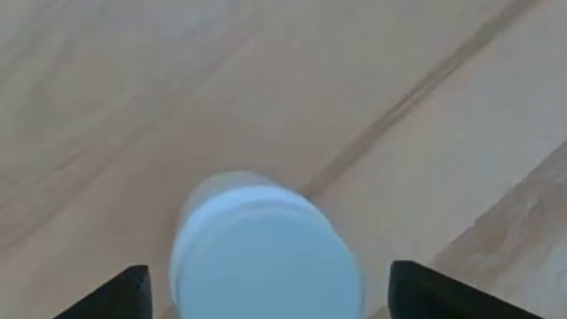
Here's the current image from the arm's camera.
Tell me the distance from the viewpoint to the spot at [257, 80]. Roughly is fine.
roughly 7 inches

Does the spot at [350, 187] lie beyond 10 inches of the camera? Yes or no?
no

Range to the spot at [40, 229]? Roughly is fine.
roughly 6 inches

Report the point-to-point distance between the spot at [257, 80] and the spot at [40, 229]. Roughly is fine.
roughly 3 inches

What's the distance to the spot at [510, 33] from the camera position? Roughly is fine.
roughly 7 inches

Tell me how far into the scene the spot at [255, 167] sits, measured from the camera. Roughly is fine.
roughly 7 inches

